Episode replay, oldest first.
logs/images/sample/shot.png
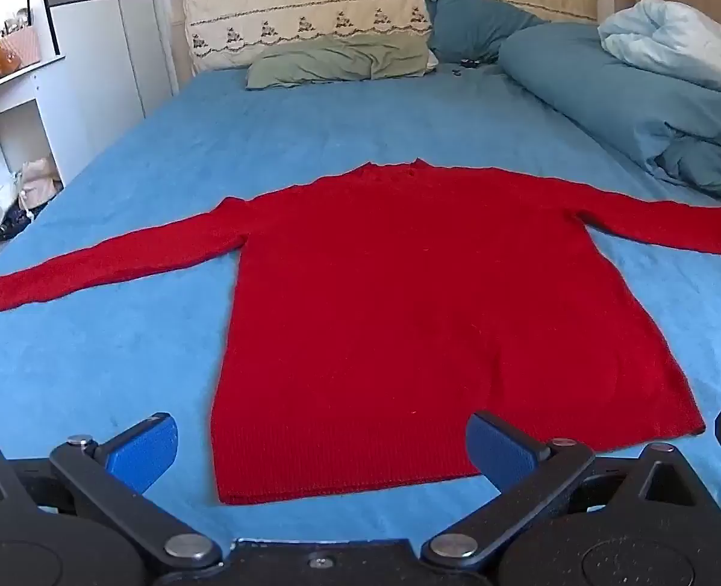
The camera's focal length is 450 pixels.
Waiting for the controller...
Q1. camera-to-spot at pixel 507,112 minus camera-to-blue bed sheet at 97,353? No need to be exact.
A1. About 58 centimeters further away.

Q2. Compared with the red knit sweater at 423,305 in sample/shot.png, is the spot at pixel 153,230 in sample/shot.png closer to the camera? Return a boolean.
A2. false

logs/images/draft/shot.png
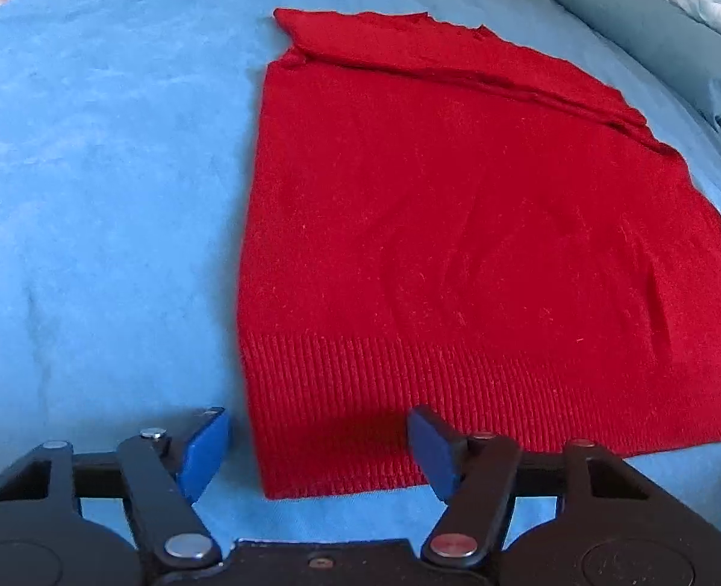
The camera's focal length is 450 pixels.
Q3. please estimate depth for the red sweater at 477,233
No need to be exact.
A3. Around 22 centimeters.

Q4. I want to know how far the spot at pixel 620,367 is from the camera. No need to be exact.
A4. Roughly 18 centimeters.

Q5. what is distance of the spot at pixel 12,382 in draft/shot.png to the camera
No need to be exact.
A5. Looks like 13 centimeters.

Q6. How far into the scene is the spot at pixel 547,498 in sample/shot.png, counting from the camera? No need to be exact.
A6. Estimated at 7 centimeters.

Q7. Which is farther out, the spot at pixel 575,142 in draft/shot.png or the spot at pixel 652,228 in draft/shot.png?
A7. That would be the spot at pixel 575,142 in draft/shot.png.

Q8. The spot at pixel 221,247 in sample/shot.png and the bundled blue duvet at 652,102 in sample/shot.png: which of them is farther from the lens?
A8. My answer is the bundled blue duvet at 652,102 in sample/shot.png.

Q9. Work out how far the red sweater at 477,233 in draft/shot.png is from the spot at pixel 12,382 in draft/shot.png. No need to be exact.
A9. Close to 22 centimeters.

